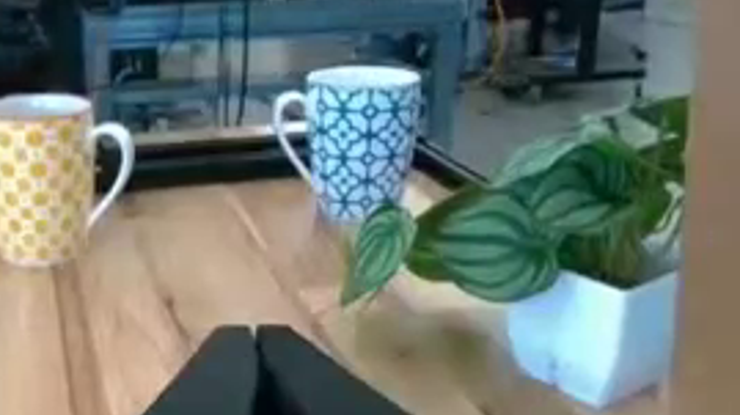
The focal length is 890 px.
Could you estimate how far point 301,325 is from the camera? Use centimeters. 49.5 centimeters.
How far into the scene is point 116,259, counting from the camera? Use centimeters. 56.6 centimeters.
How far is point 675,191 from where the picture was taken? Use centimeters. 43.0 centimeters.
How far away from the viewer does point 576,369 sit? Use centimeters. 45.4 centimeters.
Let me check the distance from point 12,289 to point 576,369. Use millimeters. 316 millimeters.
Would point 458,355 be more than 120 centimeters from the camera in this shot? No.
